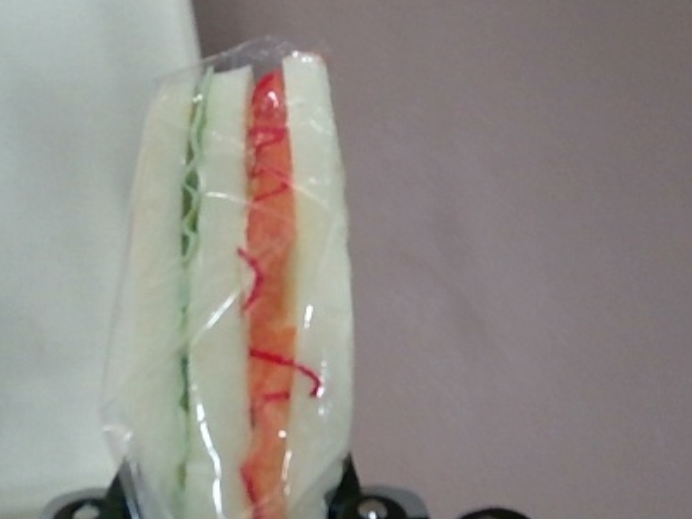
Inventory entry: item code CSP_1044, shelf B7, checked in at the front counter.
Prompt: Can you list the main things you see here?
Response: A wrapped sandwich and black gripper parts

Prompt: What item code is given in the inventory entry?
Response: CSP_1044

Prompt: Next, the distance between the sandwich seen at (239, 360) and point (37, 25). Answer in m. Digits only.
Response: 0.264

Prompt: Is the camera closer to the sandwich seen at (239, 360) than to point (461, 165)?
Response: Yep

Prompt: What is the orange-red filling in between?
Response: Two slices of white bread

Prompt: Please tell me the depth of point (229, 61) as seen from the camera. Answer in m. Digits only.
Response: 0.323

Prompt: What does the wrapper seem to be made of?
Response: Clear plastic film

